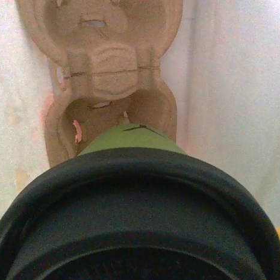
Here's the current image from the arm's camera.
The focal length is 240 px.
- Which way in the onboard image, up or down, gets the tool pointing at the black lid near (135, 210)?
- up
